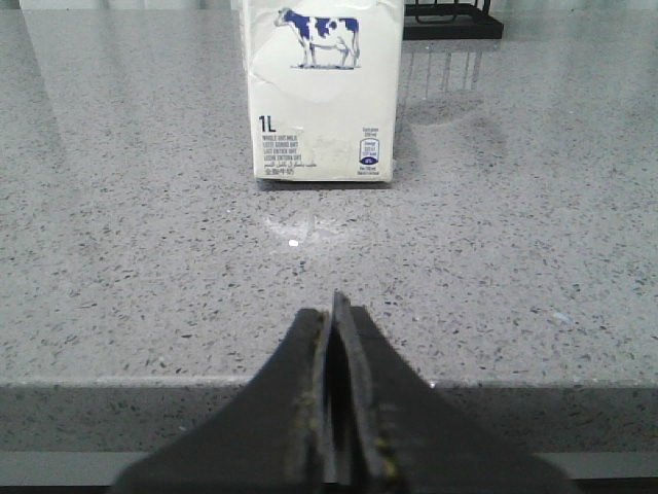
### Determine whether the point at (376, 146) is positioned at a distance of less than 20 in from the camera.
yes

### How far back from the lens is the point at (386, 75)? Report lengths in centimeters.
24.4 cm

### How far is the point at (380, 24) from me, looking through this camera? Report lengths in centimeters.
23.2 cm

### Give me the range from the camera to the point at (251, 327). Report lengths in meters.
0.188 m

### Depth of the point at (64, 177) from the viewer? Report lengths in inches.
11.3 in

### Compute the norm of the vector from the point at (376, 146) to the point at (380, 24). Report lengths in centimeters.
5.9 cm

